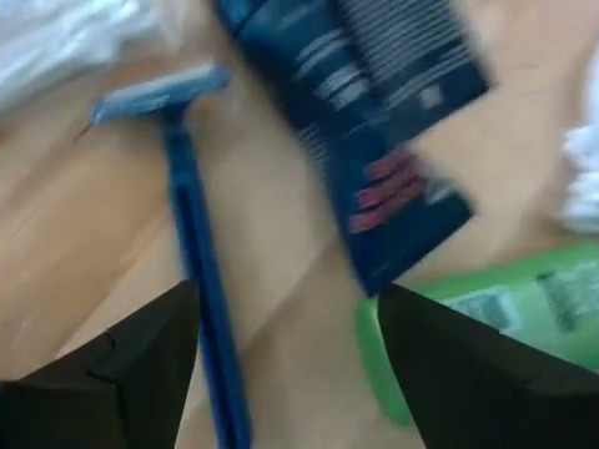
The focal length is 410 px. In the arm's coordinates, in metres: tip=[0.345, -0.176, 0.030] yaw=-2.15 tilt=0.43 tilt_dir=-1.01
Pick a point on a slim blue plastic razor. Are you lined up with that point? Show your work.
Slim blue plastic razor: at (196, 243)
Going straight down, the gripper lands at: (275, 292)
Offset right in the image ≈ -0.025 m
Offset up in the image ≈ 0.015 m
Image right, in the arm's axes = (cos(yaw), sin(yaw)) = (cos(-2.15), sin(-2.15)) = (-0.547, -0.837)
Image up, in the arm's axes = (-sin(yaw), cos(yaw)) = (0.837, -0.547)
Move = offset right · image right + offset up · image up = -0.025 · (-0.547, -0.837) + 0.015 · (0.837, -0.547) = (0.026, 0.013) m
Target = tip + move = (0.345, -0.176) + (0.026, 0.013) = (0.371, -0.163) m
Distance to move = √(0.026² + 0.013²) = 0.029 m
Lined up (within 0.02 m)? 0.029 ≥ 0.02, so no
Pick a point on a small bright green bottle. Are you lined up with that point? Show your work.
Small bright green bottle: at (499, 317)
Going straight down, the gripper lands at: (275, 292)
Offset right in the image ≈ 0.058 m
Offset up in the image ≈ -0.006 m
Image right, in the arm's axes = (cos(yaw), sin(yaw)) = (cos(-2.15), sin(-2.15)) = (-0.547, -0.837)
Image up, in the arm's axes = (-sin(yaw), cos(yaw)) = (0.837, -0.547)
Move = offset right · image right + offset up · image up = 0.058 · (-0.547, -0.837) + (-0.006) · (0.837, -0.547) = (-0.037, -0.045) m
Target = tip + move = (0.345, -0.176) + (-0.037, -0.045) = (0.308, -0.221) m
Distance to move = √((-0.037)² + (-0.045)²) = 0.058 m
Lined up (within 0.02 m)? 0.058 ≥ 0.02, so no
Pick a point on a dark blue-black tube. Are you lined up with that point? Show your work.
Dark blue-black tube: at (374, 112)
Going straight down, the gripper lands at: (275, 292)
Offset right in the image ≈ 0.021 m
Offset up in the image ≈ 0.048 m
Image right, in the arm's axes = (cos(yaw), sin(yaw)) = (cos(-2.15), sin(-2.15)) = (-0.547, -0.837)
Image up, in the arm's axes = (-sin(yaw), cos(yaw)) = (0.837, -0.547)
Move = offset right · image right + offset up · image up = 0.021 · (-0.547, -0.837) + 0.048 · (0.837, -0.547) = (0.029, -0.044) m
Target = tip + move = (0.345, -0.176) + (0.029, -0.044) = (0.374, -0.220) m
Distance to move = √(0.029² + (-0.044)²) = 0.053 m
Lined up (within 0.02 m)? 0.053 ≥ 0.02, so no
